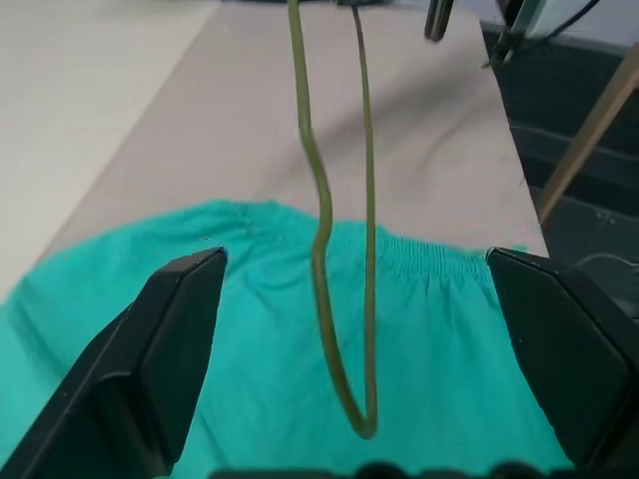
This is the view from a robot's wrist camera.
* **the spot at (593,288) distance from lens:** 7 centimetres
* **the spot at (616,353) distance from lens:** 6 centimetres
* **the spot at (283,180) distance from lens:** 34 centimetres
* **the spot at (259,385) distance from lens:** 22 centimetres
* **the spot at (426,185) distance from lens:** 34 centimetres
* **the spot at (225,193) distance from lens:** 33 centimetres
